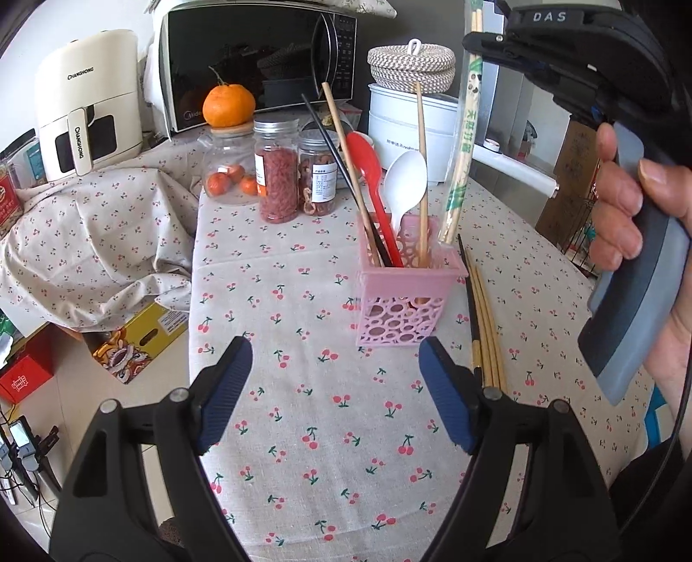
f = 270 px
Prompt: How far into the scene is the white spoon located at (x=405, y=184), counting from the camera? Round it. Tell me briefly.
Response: 8 in.

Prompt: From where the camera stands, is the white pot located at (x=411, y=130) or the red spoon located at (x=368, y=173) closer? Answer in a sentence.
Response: It looks like the red spoon is nearer.

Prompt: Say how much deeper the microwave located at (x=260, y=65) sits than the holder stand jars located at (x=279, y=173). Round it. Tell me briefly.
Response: Something like 3 in.

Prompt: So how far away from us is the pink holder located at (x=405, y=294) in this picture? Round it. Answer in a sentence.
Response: That's 7 in.

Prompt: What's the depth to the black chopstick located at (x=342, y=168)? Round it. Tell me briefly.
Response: Depth: 8 in.

